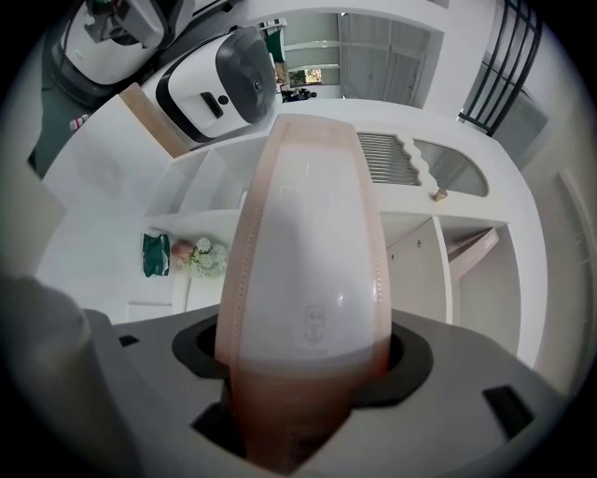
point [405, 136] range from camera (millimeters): 260
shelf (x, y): [410, 224]
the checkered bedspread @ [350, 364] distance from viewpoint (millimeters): Not in this picture
